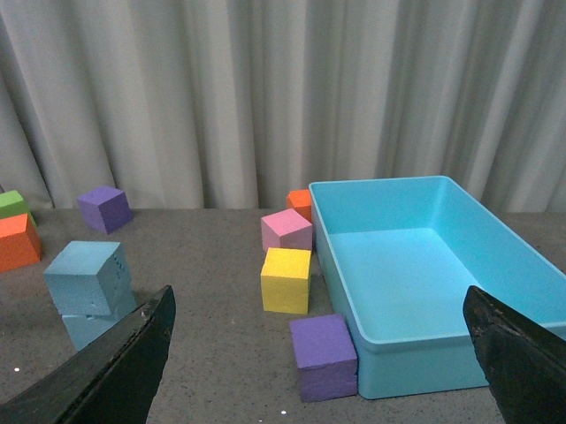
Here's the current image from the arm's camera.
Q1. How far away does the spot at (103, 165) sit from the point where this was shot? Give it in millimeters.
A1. 683 millimeters

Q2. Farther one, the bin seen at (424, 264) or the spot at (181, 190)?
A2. the spot at (181, 190)

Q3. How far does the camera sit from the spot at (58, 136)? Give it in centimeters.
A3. 62.7 centimeters

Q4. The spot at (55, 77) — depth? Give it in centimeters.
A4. 57.7 centimeters

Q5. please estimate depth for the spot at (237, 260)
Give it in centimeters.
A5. 56.9 centimeters

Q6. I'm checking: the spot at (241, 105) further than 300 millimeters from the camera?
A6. yes

